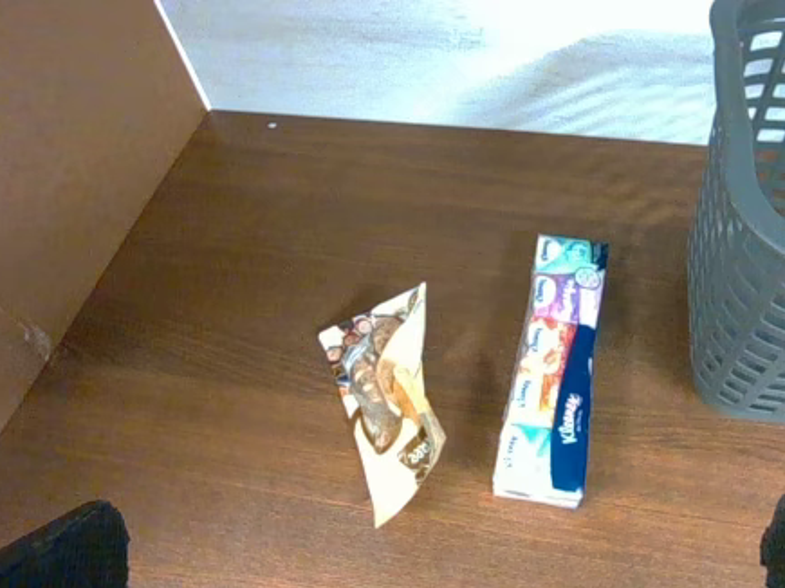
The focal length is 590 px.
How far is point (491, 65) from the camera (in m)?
0.711
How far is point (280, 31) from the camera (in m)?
0.723
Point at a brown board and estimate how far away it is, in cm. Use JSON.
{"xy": [18, 215], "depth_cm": 57.1}
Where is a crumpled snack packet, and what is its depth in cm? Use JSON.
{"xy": [385, 390], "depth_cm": 52.5}
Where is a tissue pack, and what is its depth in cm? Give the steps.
Position in the image: (553, 368)
Opposite edges: (515, 368), (591, 375)
Size in pixels = sqrt((591 - 515)^2 + (375 - 368)^2) = 76 px
Real size: about 6.7 cm
Distance = focal length * real size / size in pixels = 590 * 6.7 / 76 = 52.0 cm
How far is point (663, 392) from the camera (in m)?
0.568
